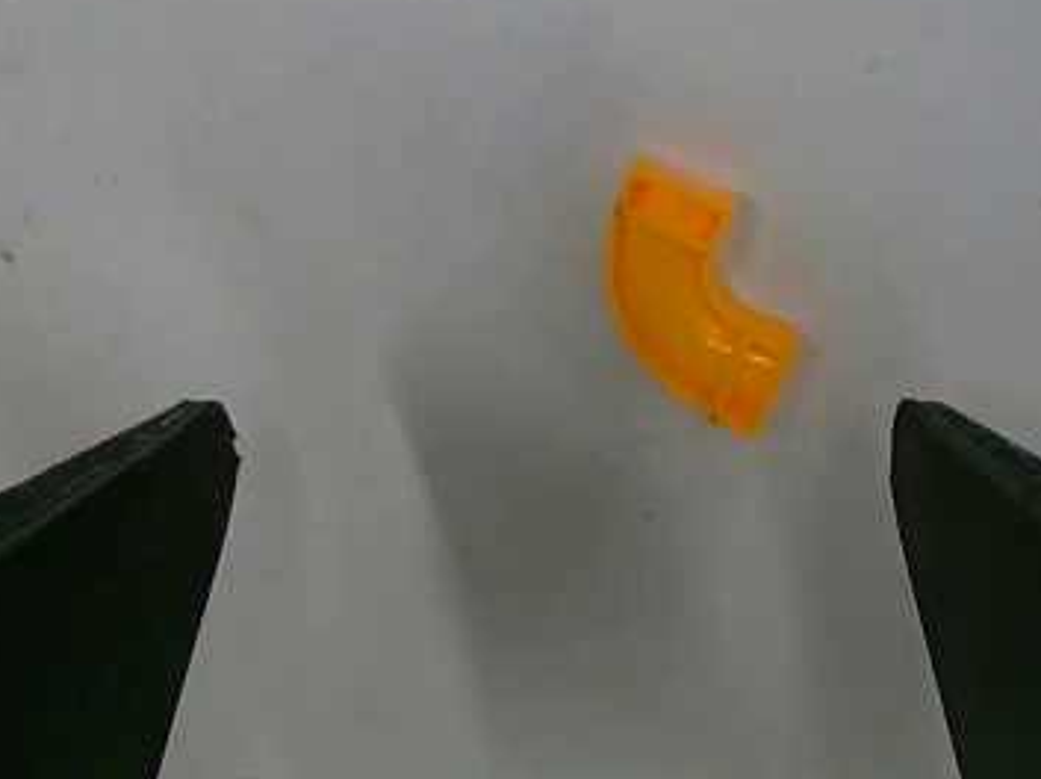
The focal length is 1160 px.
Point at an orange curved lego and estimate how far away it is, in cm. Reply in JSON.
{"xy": [694, 296], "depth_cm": 16.8}
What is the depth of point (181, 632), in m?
0.133
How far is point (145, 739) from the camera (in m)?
0.123
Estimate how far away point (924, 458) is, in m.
0.134
